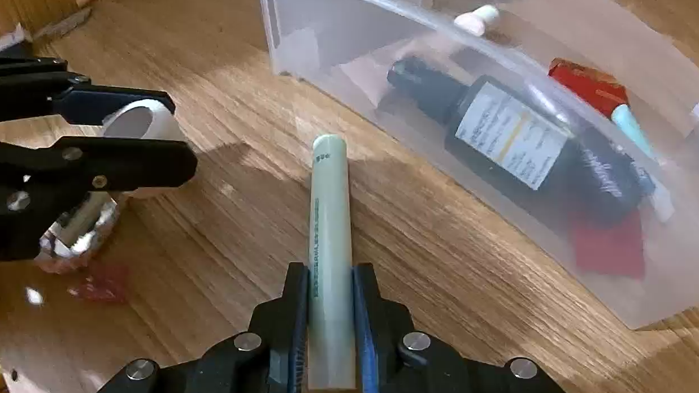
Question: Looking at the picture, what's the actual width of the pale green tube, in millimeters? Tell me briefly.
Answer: Approximately 15 millimeters.

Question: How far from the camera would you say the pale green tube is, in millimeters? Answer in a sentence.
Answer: Its depth is about 126 millimeters.

